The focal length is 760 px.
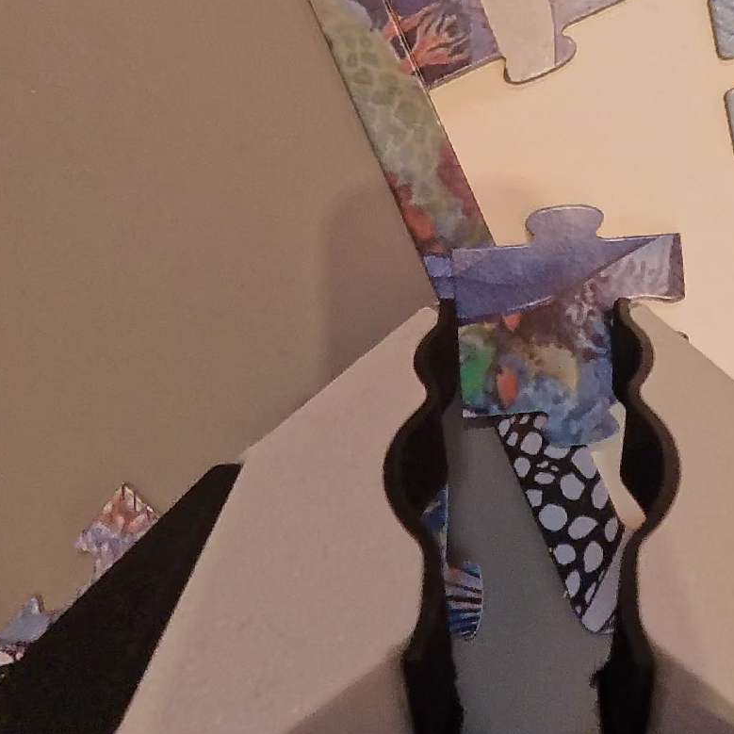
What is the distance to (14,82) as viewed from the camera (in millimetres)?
186

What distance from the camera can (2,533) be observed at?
0.18 metres

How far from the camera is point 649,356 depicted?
0.11 meters

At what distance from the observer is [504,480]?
154mm

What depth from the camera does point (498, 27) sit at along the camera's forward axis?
157mm

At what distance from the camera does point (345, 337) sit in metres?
0.16

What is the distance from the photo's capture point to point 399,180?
0.531ft

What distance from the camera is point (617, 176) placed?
0.491 ft
